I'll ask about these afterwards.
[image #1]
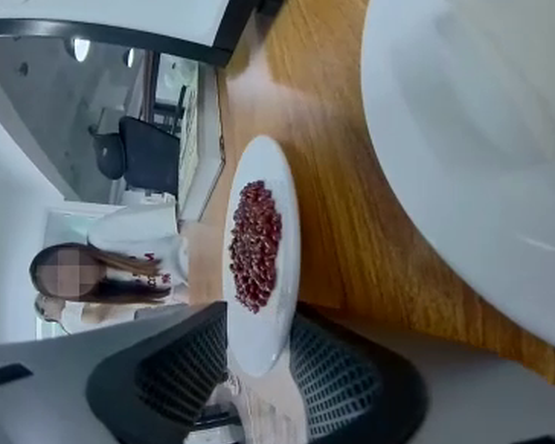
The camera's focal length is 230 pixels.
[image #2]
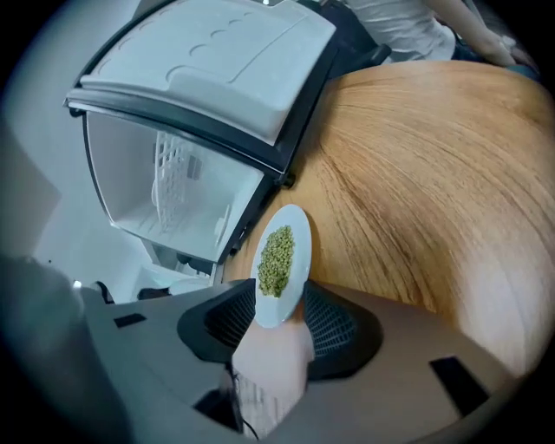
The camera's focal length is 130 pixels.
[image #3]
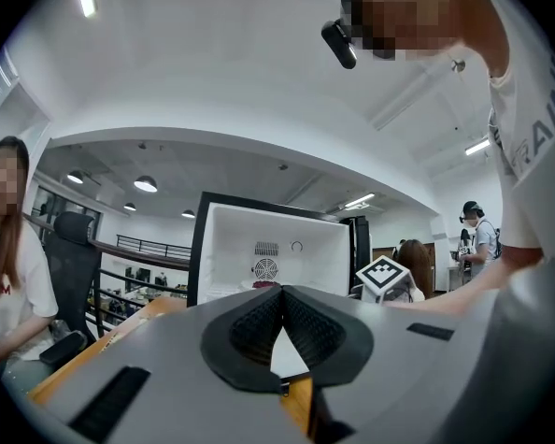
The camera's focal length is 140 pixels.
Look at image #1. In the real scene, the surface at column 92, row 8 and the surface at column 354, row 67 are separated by 21.8cm, point to point.
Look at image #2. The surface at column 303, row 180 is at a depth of 18.6cm.
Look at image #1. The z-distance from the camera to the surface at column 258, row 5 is 15.3cm.
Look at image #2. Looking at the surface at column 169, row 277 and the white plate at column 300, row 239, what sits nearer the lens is the white plate at column 300, row 239.
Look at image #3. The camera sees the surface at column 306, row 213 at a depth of 34.2cm.
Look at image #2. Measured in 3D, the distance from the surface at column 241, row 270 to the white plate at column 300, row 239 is 23.4cm.
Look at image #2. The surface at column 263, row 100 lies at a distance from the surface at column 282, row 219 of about 13.8cm.
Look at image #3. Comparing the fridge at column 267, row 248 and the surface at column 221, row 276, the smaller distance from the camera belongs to the surface at column 221, row 276.
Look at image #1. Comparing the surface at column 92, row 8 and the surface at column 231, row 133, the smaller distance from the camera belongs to the surface at column 92, row 8.
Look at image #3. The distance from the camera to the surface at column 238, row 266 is 45.7cm.
